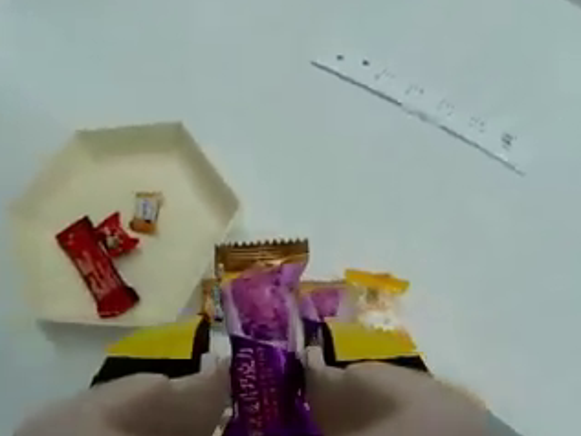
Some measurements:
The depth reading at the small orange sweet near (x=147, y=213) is 31.9 cm.
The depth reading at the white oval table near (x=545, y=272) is 31.8 cm.
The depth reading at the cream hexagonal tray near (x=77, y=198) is 33.6 cm.
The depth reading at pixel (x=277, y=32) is 47.9 cm.
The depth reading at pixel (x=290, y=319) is 14.0 cm.
